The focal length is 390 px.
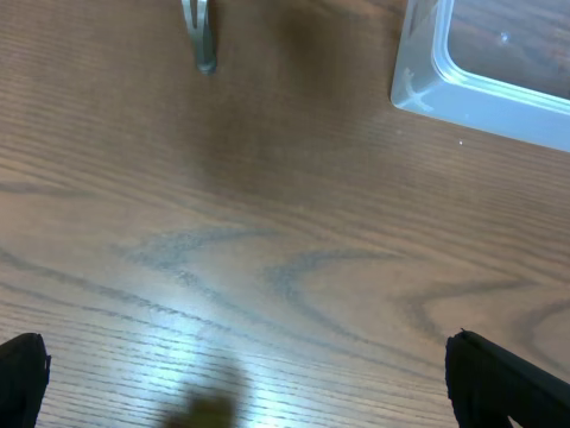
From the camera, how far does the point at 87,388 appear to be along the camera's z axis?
0.284m

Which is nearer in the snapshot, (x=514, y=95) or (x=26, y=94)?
(x=514, y=95)

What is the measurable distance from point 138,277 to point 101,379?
8.4cm

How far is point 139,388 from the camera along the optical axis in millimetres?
290

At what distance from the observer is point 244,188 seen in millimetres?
303

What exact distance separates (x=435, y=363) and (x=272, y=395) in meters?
0.135

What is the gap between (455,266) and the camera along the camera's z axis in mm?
325

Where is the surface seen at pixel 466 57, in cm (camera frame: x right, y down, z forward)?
(14.8, -12.8, 32.7)

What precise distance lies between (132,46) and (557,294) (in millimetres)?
401

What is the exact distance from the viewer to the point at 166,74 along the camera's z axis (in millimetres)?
296

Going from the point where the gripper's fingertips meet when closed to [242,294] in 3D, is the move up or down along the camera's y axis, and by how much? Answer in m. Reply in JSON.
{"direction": "down", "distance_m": 0.029}

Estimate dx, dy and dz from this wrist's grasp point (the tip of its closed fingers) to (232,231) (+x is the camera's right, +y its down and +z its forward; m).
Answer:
(-0.034, -0.020, 0.206)

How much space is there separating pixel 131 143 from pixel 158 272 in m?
0.103

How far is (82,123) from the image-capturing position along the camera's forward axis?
287mm

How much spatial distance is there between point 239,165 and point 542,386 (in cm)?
25.4

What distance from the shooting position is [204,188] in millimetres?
299

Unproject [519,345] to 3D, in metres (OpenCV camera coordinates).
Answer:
(0.193, 0.109, 0.331)

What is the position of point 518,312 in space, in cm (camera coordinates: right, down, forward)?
(19.2, 8.1, 33.1)

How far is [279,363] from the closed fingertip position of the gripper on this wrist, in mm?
226

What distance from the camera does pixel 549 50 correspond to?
1.105ft

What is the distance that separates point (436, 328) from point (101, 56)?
1.128ft

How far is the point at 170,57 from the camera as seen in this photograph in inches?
11.67

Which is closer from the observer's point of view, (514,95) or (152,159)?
(514,95)

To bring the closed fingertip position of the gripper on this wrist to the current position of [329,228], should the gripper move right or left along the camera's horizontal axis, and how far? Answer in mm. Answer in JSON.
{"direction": "right", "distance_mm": 43}
